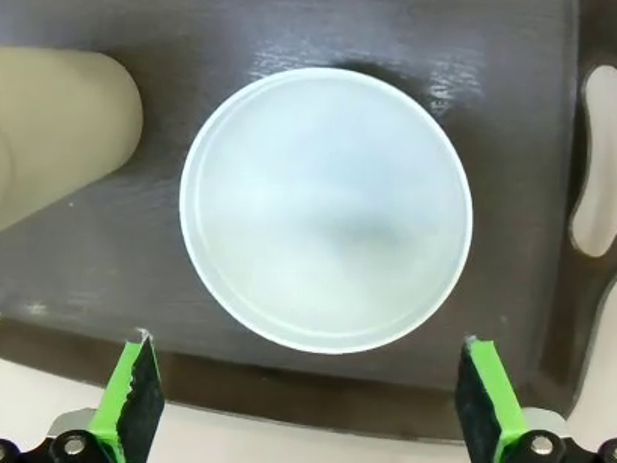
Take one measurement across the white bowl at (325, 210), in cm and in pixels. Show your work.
Actual size ≈ 11.4 cm
Edges: (326, 68), (326, 353)
Size in pixels = 353 - 68 = 285 px
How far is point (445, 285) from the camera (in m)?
0.202
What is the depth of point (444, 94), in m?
0.233
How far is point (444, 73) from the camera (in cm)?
23.0
